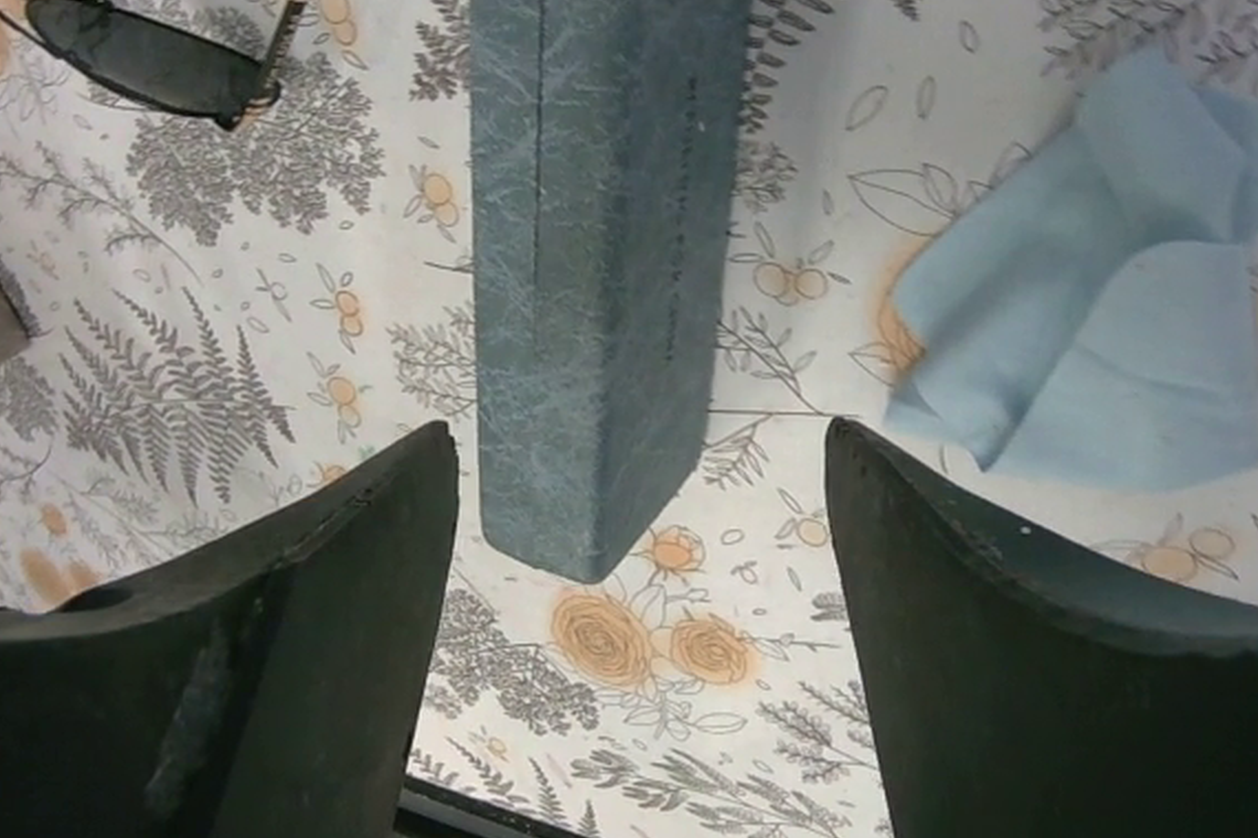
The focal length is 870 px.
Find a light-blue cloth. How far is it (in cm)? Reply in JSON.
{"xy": [1082, 320], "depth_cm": 17.7}
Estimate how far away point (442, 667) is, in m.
0.35
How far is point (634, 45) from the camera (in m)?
0.14
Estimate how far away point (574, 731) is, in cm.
32.9
